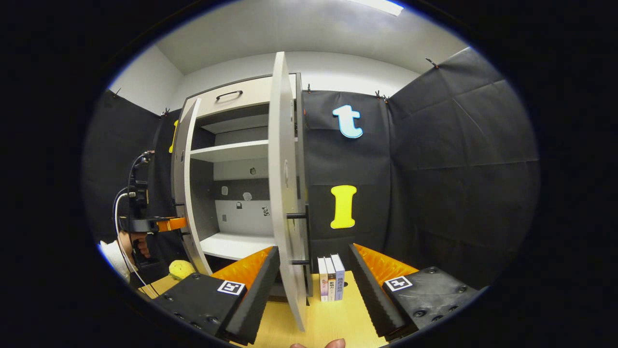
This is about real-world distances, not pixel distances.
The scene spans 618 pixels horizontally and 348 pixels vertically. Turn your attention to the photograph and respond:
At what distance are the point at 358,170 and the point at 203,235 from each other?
3.326 feet

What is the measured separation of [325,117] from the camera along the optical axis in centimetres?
97.2

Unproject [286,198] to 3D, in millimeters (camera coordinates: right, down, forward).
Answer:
(-37, 37, 238)

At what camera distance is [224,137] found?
753mm

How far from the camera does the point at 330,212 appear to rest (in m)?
0.967

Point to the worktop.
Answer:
[333,324]

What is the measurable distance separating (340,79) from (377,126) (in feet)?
1.825

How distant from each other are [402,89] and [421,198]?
2.768 ft

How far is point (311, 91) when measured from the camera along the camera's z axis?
987mm

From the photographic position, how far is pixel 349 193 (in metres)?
0.980

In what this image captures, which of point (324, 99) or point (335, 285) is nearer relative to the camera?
point (335, 285)

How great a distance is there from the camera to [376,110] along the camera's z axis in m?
1.013

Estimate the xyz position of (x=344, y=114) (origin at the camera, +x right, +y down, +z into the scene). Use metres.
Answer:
(0.236, -0.500, 0.975)

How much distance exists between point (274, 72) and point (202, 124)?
1.769 feet

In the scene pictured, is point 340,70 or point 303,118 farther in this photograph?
point 340,70

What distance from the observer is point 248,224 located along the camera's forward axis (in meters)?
0.770

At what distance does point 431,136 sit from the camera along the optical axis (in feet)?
2.014
